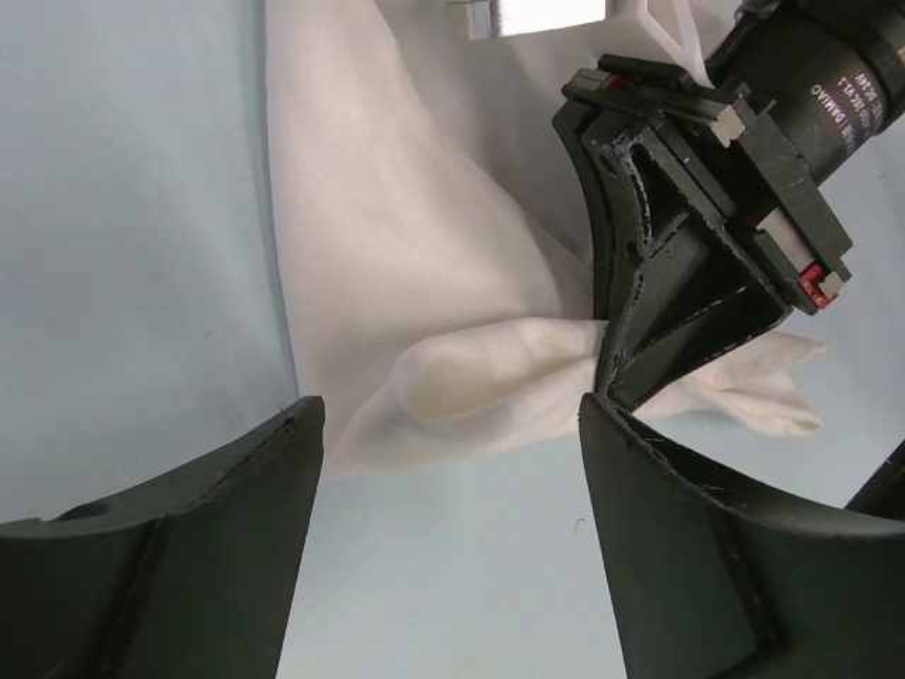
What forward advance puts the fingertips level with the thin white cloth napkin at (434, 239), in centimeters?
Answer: Around 8.6 centimeters
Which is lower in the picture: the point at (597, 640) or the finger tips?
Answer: The point at (597, 640)
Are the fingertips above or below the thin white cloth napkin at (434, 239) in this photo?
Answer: Below
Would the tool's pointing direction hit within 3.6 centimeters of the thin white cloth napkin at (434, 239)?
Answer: Yes
